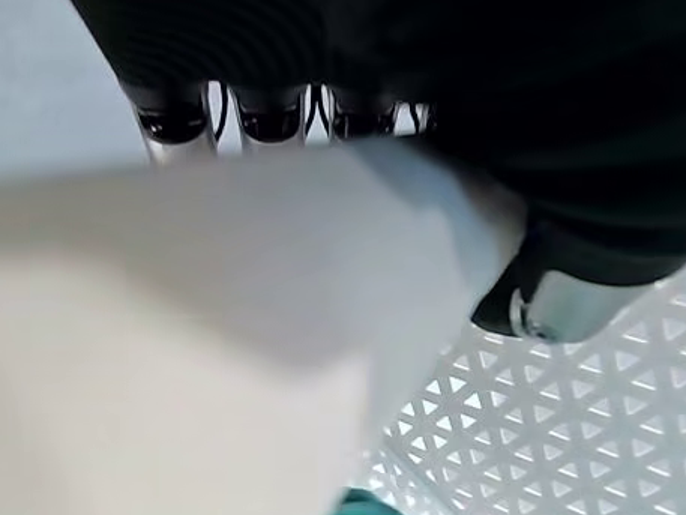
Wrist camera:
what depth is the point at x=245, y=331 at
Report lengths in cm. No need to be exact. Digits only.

6

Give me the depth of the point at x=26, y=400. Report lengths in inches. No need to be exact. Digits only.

2

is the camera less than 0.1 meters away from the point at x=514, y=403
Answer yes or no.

no

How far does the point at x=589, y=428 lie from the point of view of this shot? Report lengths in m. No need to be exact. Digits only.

0.18

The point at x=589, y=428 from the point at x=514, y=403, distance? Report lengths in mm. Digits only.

29

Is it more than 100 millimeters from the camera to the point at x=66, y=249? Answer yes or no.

no

